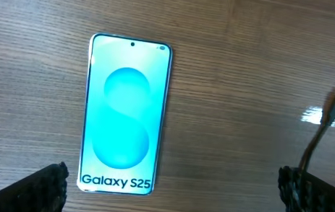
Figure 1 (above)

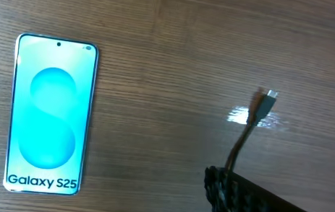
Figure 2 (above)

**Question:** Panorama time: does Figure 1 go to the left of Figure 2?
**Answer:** yes

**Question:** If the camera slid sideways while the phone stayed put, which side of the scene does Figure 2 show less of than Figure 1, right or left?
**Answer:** left

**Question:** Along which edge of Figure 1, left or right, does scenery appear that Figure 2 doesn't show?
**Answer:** left

